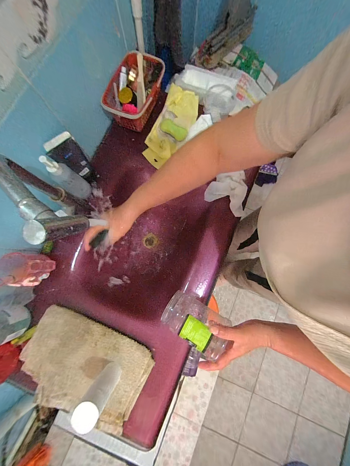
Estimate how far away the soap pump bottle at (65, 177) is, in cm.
42.9
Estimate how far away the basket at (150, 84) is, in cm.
51.5
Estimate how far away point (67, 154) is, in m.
0.442
